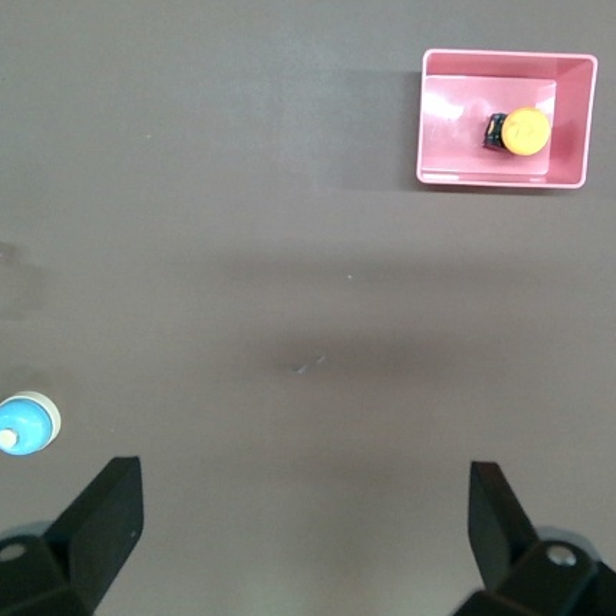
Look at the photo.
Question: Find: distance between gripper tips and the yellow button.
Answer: About 14.7 inches.

